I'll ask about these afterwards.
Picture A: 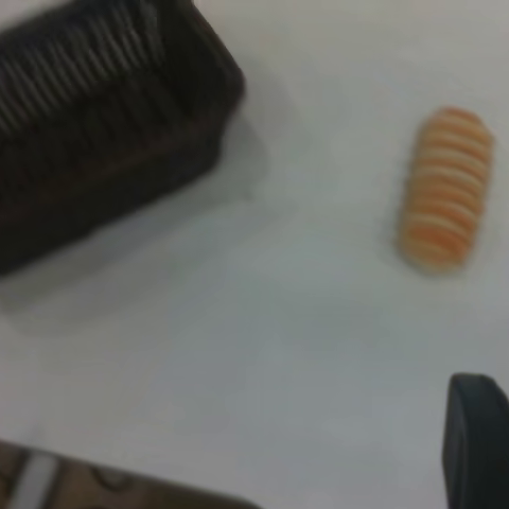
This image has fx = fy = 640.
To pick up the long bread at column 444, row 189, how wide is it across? 2.4 inches
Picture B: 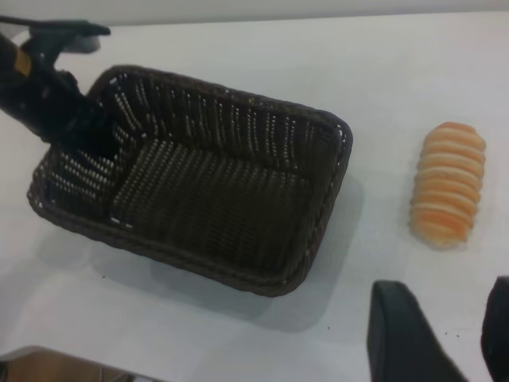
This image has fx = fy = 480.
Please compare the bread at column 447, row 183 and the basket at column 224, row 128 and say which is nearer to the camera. The bread
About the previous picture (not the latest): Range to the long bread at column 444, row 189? 19.0 inches
